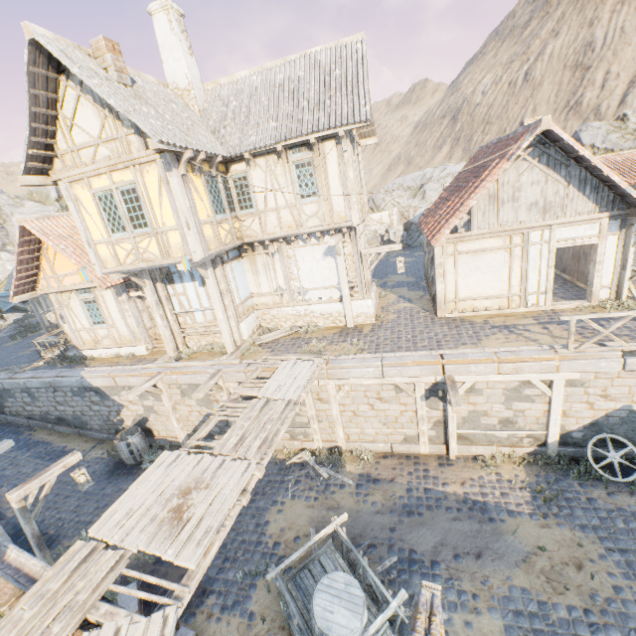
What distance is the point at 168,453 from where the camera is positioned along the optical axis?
24.1ft

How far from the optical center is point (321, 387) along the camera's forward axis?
10.5 m

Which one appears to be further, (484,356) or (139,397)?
(139,397)

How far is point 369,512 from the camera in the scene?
8.92 metres

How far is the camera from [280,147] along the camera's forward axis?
10.5 metres

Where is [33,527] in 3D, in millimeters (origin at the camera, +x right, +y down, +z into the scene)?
(-6743, 4954, 7531)

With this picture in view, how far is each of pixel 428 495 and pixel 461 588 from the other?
7.61 ft

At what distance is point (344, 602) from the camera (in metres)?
5.51

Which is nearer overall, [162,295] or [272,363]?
[272,363]

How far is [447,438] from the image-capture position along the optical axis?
10.1 m

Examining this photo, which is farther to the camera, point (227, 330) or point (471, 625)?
point (227, 330)

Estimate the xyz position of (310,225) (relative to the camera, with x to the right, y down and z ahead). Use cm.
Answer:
(-28, -343, 1173)

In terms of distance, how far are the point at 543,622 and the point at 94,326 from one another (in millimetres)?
17598

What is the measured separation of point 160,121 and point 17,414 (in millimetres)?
15358

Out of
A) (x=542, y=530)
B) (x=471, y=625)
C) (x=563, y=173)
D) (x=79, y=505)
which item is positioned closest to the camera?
(x=471, y=625)

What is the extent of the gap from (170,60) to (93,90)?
4.60 metres

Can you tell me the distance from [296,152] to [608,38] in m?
62.5

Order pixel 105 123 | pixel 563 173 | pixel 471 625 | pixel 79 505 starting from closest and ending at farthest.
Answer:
pixel 471 625 → pixel 105 123 → pixel 563 173 → pixel 79 505

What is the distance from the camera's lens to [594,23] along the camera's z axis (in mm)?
47125

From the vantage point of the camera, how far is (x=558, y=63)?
162 feet

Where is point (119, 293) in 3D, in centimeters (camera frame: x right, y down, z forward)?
(-837, -103, 1343)

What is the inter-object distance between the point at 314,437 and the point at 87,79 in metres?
12.0

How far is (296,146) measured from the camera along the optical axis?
35.6ft
